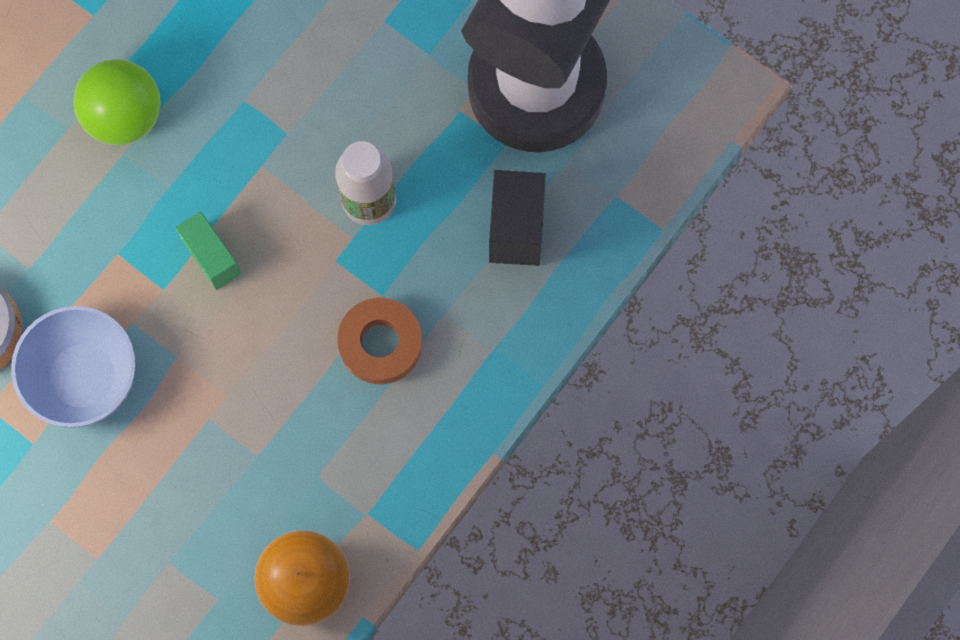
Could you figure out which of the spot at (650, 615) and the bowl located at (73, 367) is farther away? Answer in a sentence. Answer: Of the pair the spot at (650, 615) and the bowl located at (73, 367), the one farther out is the spot at (650, 615).
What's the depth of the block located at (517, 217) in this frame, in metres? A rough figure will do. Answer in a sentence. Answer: Measured from the camera, the block located at (517, 217) is 1.6 meters away.
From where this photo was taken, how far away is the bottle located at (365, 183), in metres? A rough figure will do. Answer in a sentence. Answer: In this image, the depth of the bottle located at (365, 183) is roughly 1.6 meters.
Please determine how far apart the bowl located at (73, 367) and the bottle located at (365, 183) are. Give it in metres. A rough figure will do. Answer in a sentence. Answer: Measured in 3D, the distance from the bowl located at (73, 367) to the bottle located at (365, 183) is 0.3 meters.
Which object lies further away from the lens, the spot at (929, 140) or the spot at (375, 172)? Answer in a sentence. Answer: Given the spot at (929, 140) and the spot at (375, 172), the farther one from the lens is the spot at (929, 140).
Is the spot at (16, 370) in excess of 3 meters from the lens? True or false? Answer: false
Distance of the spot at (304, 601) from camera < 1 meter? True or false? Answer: false
